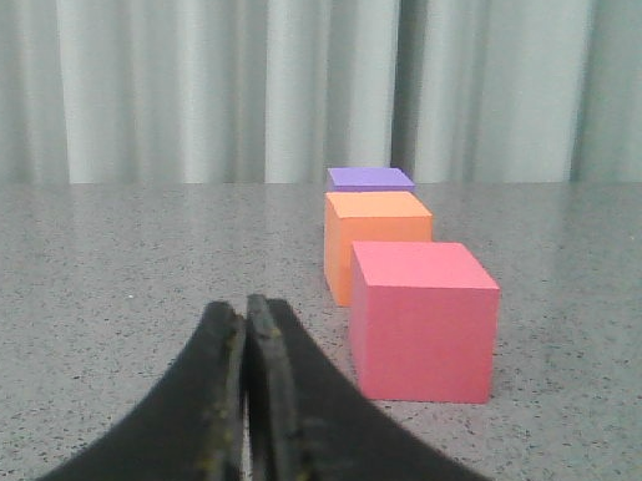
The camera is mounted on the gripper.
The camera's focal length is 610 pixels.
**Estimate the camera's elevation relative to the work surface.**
174 millimetres

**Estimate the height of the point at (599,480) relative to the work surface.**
0 millimetres

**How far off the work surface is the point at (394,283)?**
60 millimetres

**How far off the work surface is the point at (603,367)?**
0 millimetres

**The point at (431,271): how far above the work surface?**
61 millimetres

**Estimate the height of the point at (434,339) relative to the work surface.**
33 millimetres

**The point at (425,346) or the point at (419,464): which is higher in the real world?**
the point at (419,464)

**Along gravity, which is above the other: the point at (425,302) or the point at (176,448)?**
the point at (176,448)

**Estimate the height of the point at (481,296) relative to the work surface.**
56 millimetres

